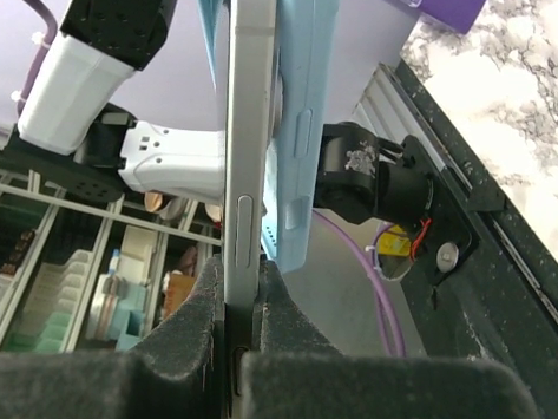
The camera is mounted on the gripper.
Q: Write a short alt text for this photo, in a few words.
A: Robot gripper holding a phone by a light blue case
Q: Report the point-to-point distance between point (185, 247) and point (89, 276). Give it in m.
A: 0.65 metres.
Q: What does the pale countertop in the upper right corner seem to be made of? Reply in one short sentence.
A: It seems to be made of marble or a marble-patterned material.
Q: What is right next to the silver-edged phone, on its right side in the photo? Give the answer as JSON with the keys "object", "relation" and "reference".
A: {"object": "light blue phone case", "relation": "next to", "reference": "silver-edged phone"}
